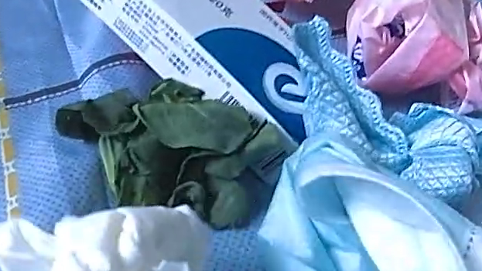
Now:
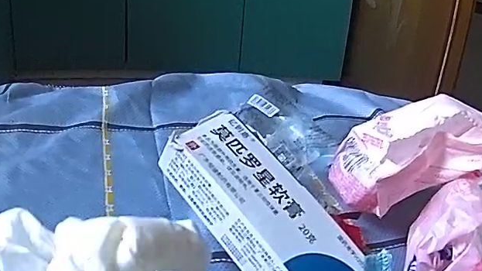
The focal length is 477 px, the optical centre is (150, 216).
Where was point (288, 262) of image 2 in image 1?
[200, 38]
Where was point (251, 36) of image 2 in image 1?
out of view
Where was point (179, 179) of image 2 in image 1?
out of view
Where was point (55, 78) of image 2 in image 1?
out of view
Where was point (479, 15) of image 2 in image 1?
out of view
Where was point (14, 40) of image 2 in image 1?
out of view
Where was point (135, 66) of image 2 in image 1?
out of view
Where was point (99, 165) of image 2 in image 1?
out of view
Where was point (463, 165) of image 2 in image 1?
out of view
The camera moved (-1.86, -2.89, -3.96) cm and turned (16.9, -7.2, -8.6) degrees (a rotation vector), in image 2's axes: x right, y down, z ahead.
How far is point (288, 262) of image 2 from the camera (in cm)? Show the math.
In image 1: (200, 38)
Lens distortion: too large to triangulate
Depth ≈ 20.2 cm
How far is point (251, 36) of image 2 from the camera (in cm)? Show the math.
In image 1: out of view, so can't triangulate
Depth ≈ 165.5 cm
